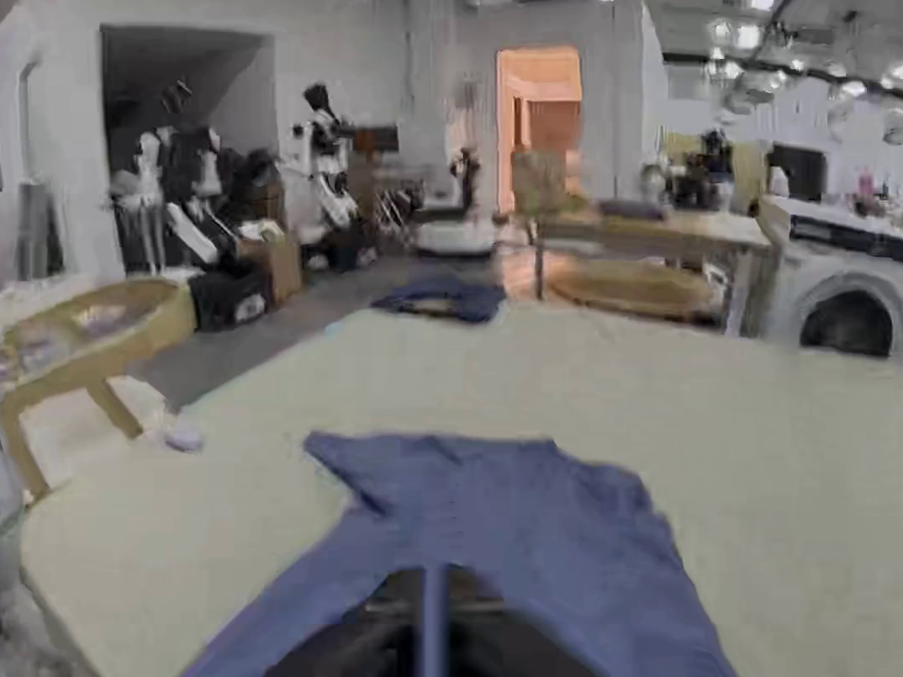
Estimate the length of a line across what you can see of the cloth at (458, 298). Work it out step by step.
Actual size ≈ 25.1 cm
Edges: (395, 289), (500, 304)
Apparent size = √((500 - 395)² + (304 - 289)²) = 106 px
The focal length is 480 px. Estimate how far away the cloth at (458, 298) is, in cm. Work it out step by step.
Depth = focal length × actual size / apparent size = 480 × 25.1 / 106 = 113.7 cm
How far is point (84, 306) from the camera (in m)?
1.078
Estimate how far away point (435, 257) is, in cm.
409.1
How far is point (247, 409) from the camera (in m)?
0.713
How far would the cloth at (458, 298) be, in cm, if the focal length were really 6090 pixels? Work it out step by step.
Depth = focal length × actual size / apparent size = 6090 × 25.1 / 106 = 1442.1 cm
